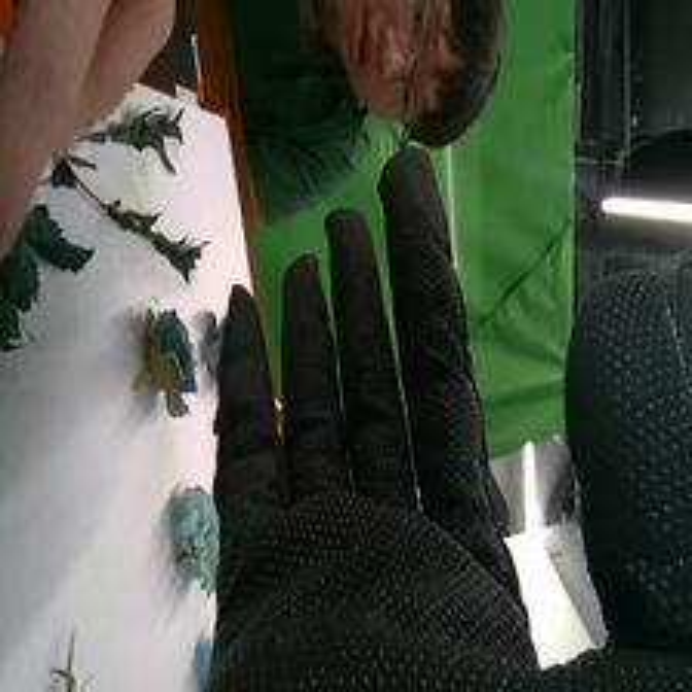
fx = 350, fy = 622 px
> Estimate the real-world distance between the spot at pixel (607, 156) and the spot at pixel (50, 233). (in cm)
approximately 289.7 cm
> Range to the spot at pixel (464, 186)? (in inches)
approximately 54.3 in
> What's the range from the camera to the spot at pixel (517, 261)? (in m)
approximately 1.406 m
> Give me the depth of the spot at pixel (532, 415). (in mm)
approximately 1471 mm
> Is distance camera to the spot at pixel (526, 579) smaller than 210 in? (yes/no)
yes
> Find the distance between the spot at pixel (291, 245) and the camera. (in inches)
approximately 53.7 in
